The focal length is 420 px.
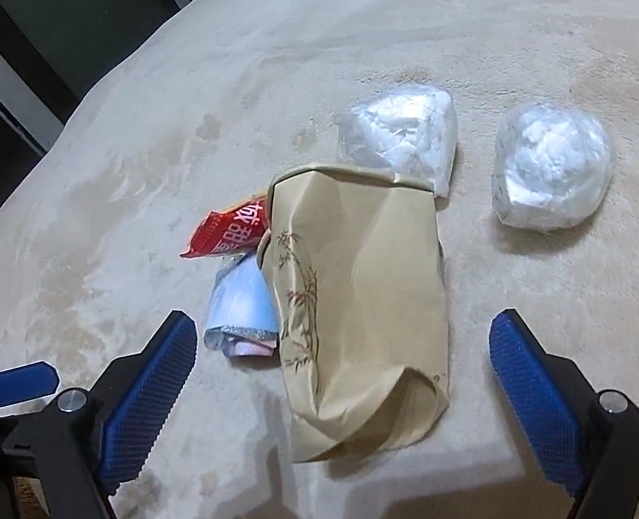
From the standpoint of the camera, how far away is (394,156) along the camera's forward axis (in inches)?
6.72

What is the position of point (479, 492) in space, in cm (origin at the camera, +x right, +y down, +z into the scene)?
(5.2, 8.0, 11.7)

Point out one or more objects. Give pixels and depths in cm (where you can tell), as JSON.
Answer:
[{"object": "crumpled clear plastic wad", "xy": [402, 146]}, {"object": "pale blue folded wrapper", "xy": [239, 308], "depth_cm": 17.1}]

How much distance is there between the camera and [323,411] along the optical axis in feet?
0.348

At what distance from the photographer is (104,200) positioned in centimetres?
32.6

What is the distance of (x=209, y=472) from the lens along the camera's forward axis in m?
0.177

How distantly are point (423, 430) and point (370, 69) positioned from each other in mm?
206

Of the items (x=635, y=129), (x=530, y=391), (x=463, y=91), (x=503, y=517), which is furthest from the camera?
(x=463, y=91)

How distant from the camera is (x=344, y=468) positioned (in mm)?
148

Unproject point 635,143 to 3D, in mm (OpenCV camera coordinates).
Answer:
(138, -46, 138)

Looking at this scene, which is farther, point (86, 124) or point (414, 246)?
point (86, 124)

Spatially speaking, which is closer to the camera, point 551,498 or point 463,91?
point 551,498

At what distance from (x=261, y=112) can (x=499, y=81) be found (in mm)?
155

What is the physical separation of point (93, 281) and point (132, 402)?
238 mm

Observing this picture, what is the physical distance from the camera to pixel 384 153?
173 mm

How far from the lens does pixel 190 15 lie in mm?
505

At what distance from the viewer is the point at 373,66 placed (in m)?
0.237

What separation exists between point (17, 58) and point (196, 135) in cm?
120.4
